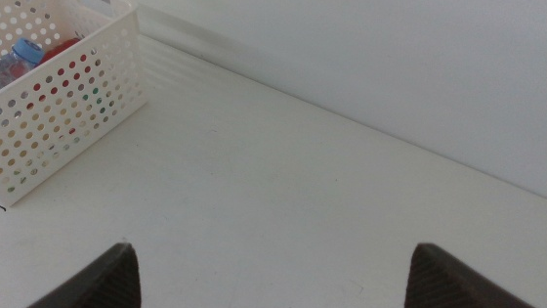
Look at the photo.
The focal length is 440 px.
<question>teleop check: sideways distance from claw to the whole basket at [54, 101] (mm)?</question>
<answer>Left 225 millimeters</answer>
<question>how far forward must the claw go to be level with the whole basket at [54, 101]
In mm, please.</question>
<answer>~383 millimeters</answer>
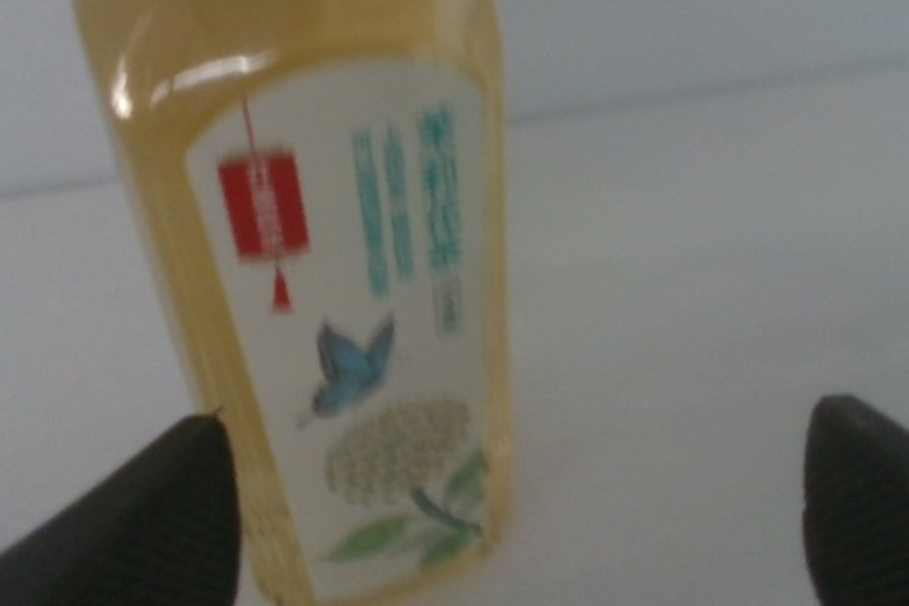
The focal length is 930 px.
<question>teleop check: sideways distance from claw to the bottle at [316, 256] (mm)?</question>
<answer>Left 33 millimeters</answer>
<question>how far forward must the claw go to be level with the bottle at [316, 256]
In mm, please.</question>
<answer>~44 millimeters</answer>
